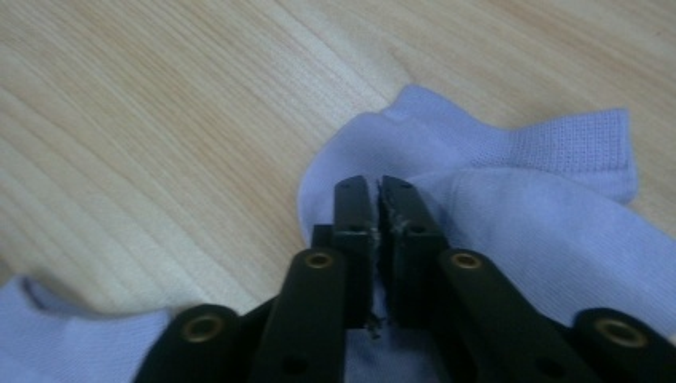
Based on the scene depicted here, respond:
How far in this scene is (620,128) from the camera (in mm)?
102

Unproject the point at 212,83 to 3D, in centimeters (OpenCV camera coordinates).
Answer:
(-4.7, -4.1, 13.1)

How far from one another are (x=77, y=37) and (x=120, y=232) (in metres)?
0.085

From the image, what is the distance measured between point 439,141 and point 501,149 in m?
0.021

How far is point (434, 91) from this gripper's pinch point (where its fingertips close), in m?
0.051

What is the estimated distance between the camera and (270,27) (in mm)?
135

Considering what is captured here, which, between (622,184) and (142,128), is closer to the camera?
(622,184)

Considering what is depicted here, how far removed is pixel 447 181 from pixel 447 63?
55 millimetres

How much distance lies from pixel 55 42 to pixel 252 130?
94mm

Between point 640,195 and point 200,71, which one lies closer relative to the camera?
point 640,195

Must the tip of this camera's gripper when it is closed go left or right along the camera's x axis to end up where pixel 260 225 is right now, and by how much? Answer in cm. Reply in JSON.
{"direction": "left", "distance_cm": 3.5}

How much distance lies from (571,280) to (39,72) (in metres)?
0.196

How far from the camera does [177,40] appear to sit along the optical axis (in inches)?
5.39

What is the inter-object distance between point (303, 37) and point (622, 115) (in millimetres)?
109

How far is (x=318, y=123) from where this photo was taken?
0.409ft

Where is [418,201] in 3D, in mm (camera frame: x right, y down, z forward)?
(20, 3, 87)

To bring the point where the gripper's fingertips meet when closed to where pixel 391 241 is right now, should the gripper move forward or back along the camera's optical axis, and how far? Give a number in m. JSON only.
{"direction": "back", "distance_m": 0.033}

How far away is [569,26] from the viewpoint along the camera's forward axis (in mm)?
127

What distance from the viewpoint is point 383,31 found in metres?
0.132

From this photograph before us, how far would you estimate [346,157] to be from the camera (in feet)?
0.329

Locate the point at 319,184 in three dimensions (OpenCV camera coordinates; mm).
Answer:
(-5, -2, 103)

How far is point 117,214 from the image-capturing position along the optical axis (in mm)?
121

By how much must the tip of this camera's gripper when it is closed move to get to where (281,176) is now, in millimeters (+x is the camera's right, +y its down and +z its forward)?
(-28, -12, 8)

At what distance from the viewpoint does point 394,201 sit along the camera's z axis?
0.087 metres

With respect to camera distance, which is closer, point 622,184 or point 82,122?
point 622,184
